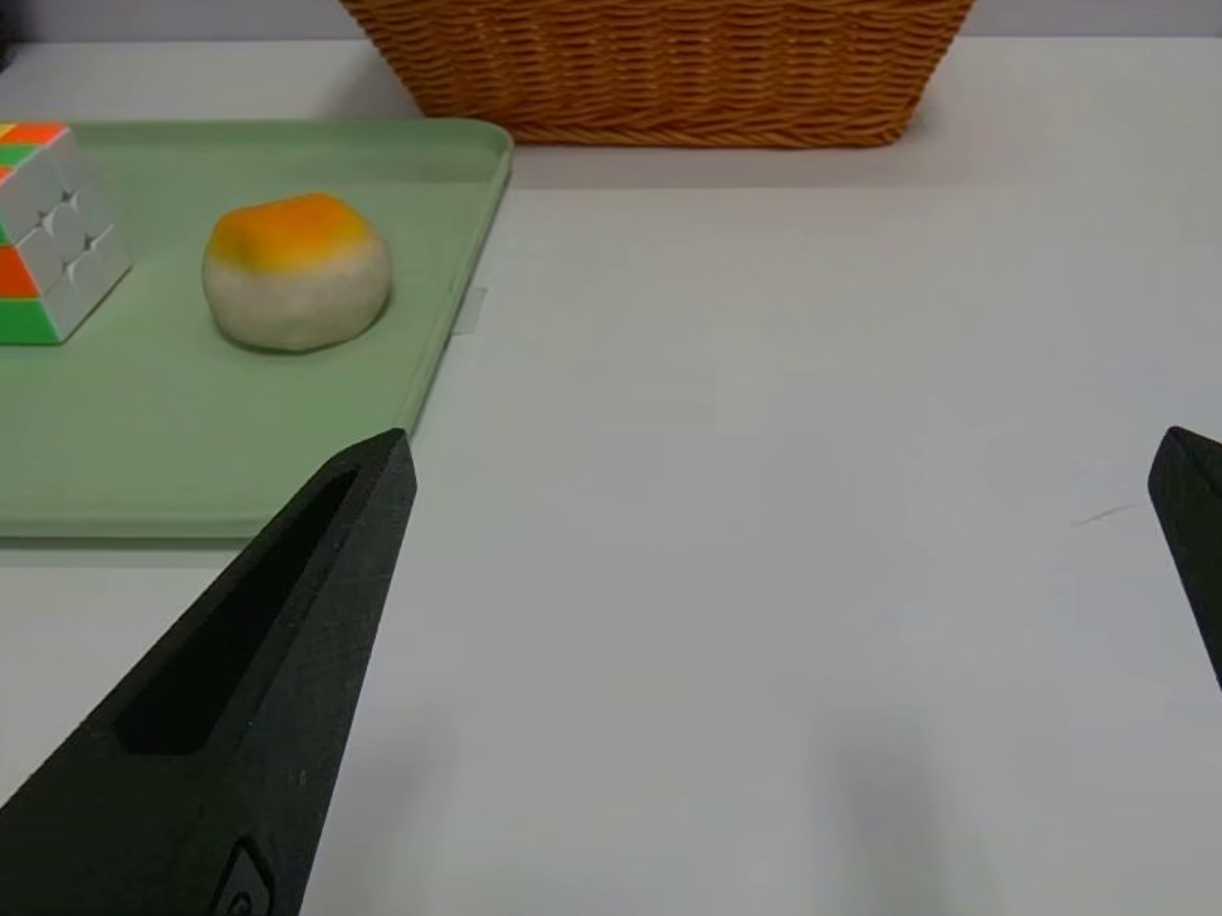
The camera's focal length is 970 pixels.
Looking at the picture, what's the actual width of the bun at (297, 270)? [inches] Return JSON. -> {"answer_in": 2.4}
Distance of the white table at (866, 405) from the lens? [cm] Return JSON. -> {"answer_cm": 31.0}
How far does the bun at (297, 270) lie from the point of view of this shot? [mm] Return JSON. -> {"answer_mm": 311}
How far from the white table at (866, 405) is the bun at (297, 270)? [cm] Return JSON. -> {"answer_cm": 18.8}
